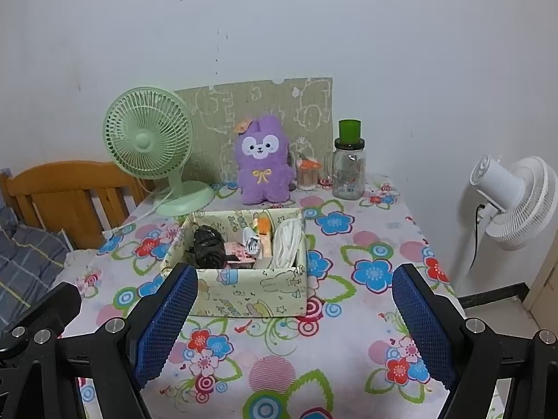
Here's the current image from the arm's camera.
Planning a pinch grasp on the purple plush toy at (262, 148): how wide is it (centimetres)? No need to be exact. Don't use digits.
Answer: Thirteen centimetres
The green desk fan at (147, 125) and the purple plush toy at (262, 148): which one is nearer to the camera?
Answer: The green desk fan
